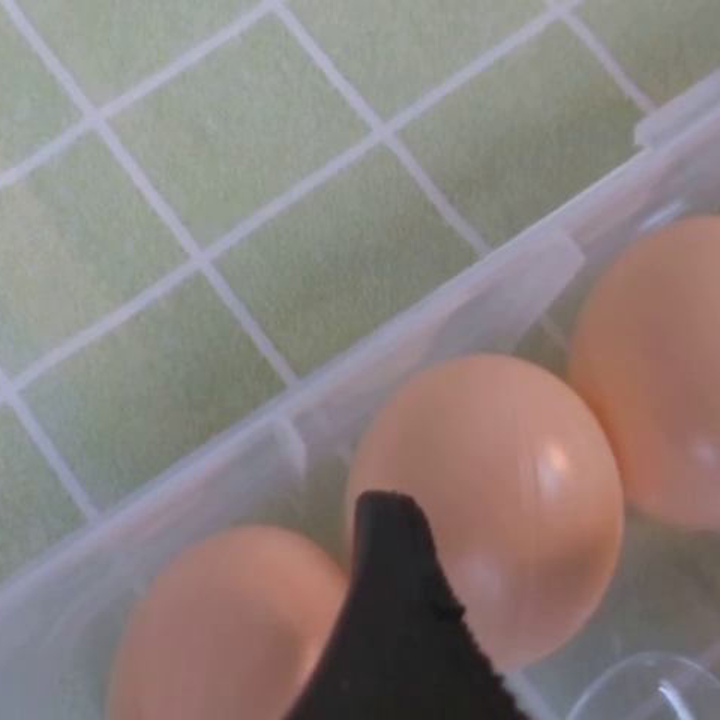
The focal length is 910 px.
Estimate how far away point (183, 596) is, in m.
0.142
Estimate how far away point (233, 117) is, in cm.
19.6
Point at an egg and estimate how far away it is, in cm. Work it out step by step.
Position in the image: (501, 456)
Edges: (392, 399), (603, 591)
Span in the image = √((603 - 392)² + (591 - 399)²) = 285 px
Real span ≈ 4.2 cm
Distance from the camera = focal length · real span / span in the image = 910 · 4.2 / 285 = 13.4 cm
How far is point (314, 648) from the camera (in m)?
0.135
